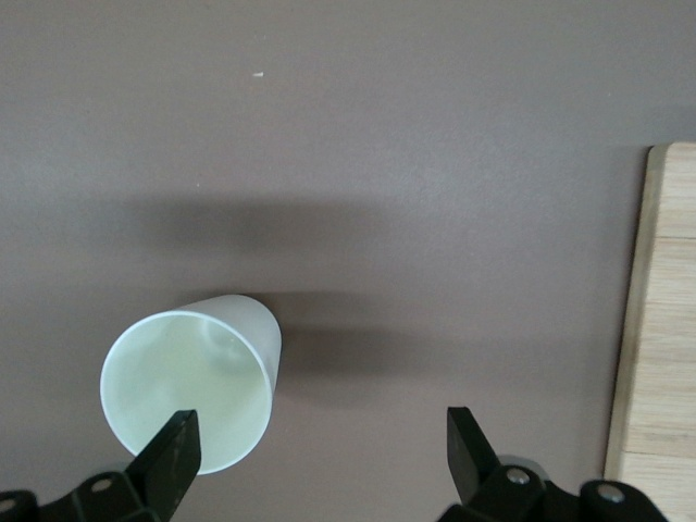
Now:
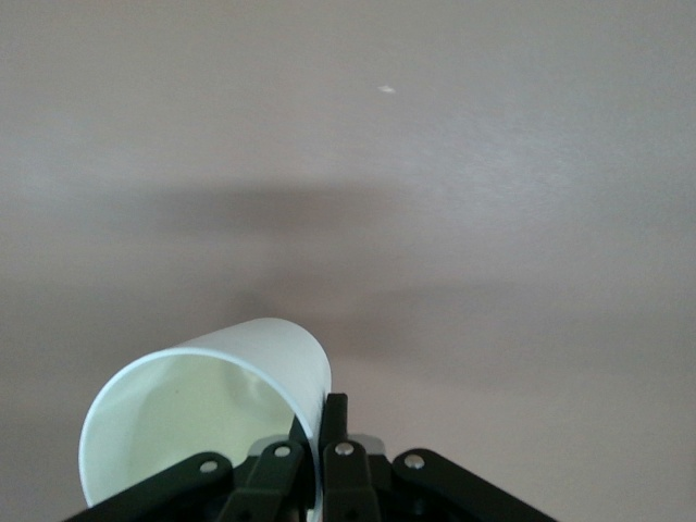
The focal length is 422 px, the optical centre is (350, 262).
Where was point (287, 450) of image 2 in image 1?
on the gripper
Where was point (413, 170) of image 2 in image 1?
[284, 159]
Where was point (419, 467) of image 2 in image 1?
on the gripper
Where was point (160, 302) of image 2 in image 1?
[15, 292]
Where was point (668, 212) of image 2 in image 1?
[542, 213]
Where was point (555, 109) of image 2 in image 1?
[428, 102]
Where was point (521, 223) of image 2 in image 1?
[395, 219]
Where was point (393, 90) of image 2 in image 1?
[263, 75]
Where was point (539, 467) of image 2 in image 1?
[417, 477]
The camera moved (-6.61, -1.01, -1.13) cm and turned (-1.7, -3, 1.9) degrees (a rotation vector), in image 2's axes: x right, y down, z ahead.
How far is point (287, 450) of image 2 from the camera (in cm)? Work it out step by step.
Match in image 1: it moves with the camera, so can't triangulate
Depth ≈ 11.7 cm
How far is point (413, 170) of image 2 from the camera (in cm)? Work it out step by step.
Match in image 1: (284, 159)
Lens distortion: small
Without the rotation = (284, 159) rotated by (1.7, 3, -1.9) degrees = (302, 148)
Parallax in x = 302 − 413 = -111 px
Pixels from centre = 302 − 350 = -48 px
Depth = (focal length × move right − pixels from centre × move ahead) / parallax = (422 × (-6.61) − (-48) × (-1.13)) / (-111) = (-2789.42 − 54.24) / (-111) = -2843.66 / (-111) = 25.6 cm
